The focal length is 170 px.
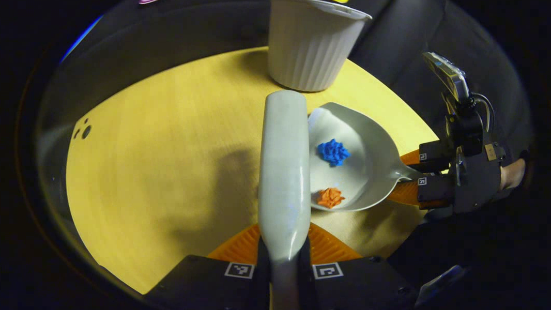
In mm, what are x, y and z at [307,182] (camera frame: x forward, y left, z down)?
(114, -22, 22)

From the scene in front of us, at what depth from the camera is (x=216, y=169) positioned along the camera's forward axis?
24.7 cm

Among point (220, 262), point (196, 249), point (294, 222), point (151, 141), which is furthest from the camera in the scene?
point (151, 141)

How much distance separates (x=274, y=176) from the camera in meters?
0.113

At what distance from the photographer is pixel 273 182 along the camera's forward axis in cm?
11.1

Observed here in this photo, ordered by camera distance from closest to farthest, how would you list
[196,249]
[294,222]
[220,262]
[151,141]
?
[220,262] → [294,222] → [196,249] → [151,141]

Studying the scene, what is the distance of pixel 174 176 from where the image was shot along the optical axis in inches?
9.12

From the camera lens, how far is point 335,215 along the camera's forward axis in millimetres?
227

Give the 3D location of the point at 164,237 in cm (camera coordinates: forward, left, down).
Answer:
(18.1, 17.3, 14.7)

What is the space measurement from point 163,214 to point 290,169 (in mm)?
225

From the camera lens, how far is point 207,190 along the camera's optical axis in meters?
0.228

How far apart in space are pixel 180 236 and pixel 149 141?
20.7 centimetres

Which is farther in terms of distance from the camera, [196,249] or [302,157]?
[196,249]

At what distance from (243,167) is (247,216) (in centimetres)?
8.5

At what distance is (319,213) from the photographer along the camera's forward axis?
22.7 centimetres

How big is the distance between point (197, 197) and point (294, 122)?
0.628 ft

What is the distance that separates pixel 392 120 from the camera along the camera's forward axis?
13.81 inches

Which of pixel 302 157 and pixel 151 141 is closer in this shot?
pixel 302 157

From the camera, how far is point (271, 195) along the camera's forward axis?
0.355 feet

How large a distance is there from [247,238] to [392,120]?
1.469ft

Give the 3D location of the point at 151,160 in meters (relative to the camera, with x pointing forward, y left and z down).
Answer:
(0.238, 0.224, 0.014)

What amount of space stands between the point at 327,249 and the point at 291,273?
3.3 cm

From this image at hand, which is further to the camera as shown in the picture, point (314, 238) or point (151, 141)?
point (151, 141)
